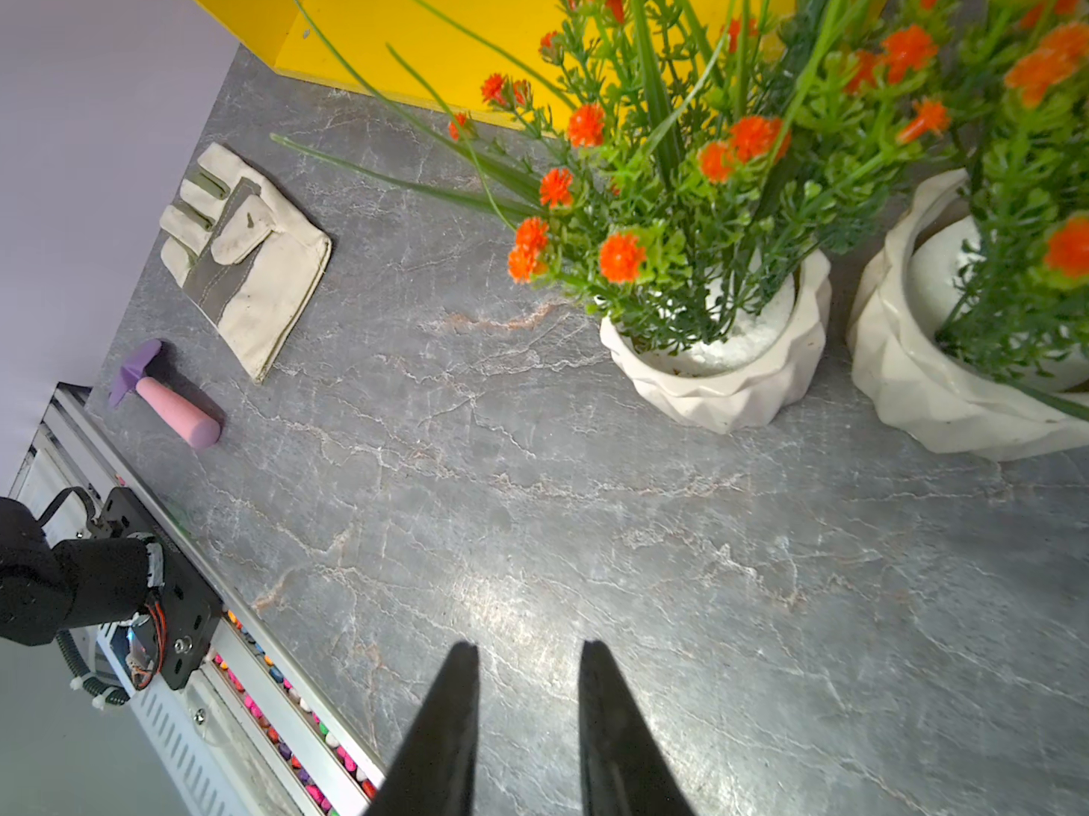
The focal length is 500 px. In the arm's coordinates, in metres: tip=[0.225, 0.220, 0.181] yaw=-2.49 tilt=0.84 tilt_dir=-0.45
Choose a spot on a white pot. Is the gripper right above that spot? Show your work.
White pot: at (736, 399)
Where the gripper would land: (685, 591)
Offset right in the image ≈ 0.034 m
Offset up in the image ≈ 0.071 m
Image right, in the arm's axes = (cos(yaw), sin(yaw)) = (cos(-2.49), sin(-2.49)) = (-0.795, -0.606)
Image up, in the arm's axes = (-sin(yaw), cos(yaw)) = (0.606, -0.795)
Move = offset right * image right + offset up * image up = 0.034 * (-0.795, -0.606) + 0.071 * (0.606, -0.795) = (0.016, -0.077) m
New position = tip + move = (0.225, 0.220) + (0.016, -0.077) = (0.241, 0.143) m
Length of the move = sqrt(0.016^2 + (-0.077)^2) = 0.079 m
Lined up (within 0.02 m)? 0.079 >= 0.02, so no
